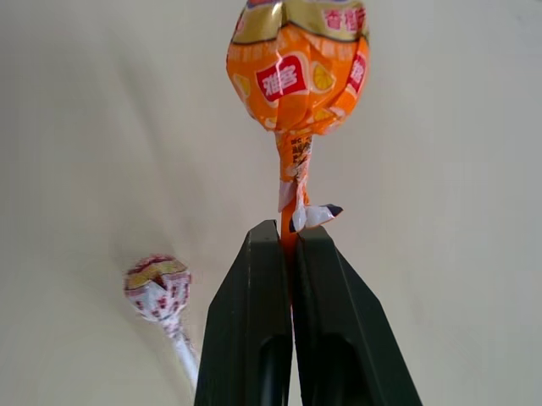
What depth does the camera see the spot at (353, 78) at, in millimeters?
75 mm
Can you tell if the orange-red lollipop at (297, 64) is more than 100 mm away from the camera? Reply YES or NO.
NO
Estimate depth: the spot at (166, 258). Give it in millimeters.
157 mm
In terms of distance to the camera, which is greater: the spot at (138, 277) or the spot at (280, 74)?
The spot at (138, 277)
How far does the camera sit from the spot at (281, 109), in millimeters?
75 mm
